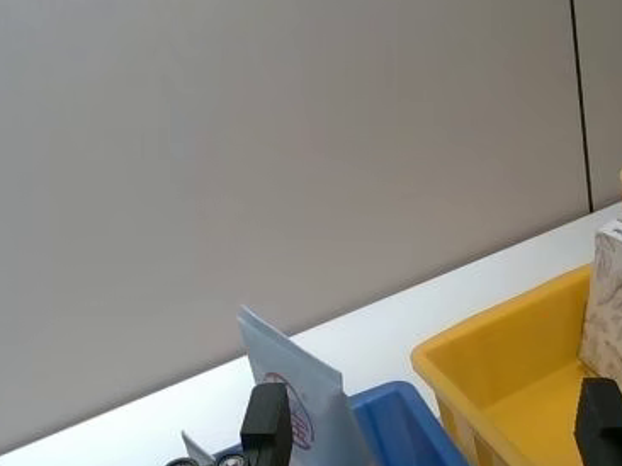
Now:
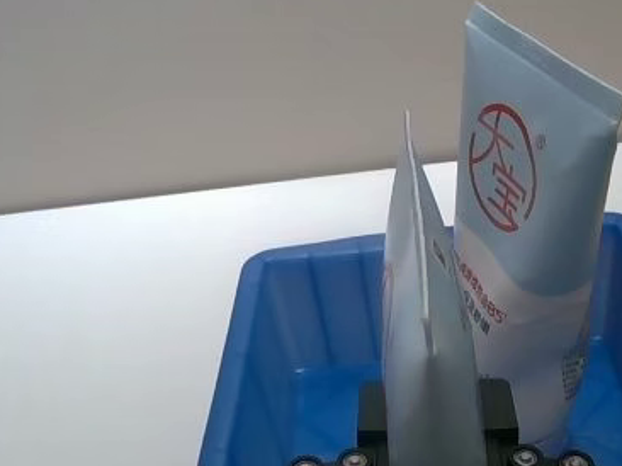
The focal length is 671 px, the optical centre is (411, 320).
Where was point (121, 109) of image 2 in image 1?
out of view
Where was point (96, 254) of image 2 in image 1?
out of view
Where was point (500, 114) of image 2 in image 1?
[278, 378]
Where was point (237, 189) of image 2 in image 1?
[87, 428]
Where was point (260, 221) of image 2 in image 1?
[117, 453]
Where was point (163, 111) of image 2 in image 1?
[3, 383]
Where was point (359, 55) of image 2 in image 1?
[166, 292]
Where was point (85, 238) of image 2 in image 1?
out of view
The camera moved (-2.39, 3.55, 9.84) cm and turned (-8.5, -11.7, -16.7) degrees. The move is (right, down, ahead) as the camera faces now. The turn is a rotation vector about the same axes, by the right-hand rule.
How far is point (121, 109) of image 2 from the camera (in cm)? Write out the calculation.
Same point in image 1: out of view, so can't triangulate
Depth by eye ≈ 43.2 cm
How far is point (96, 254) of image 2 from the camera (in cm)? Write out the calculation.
Same point in image 1: out of view, so can't triangulate
Depth by eye ≈ 41.5 cm
